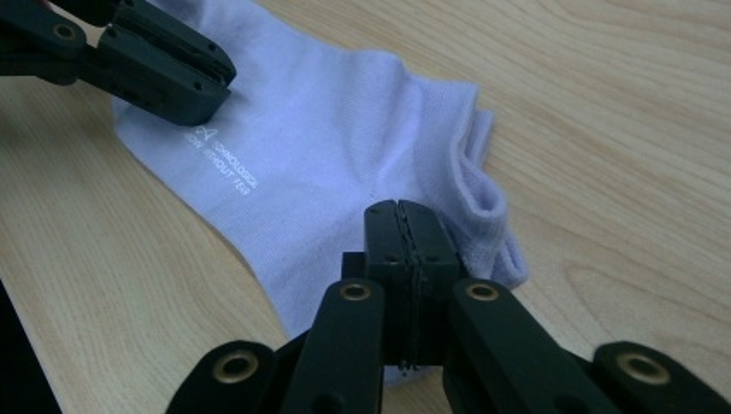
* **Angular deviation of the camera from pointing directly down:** 27°
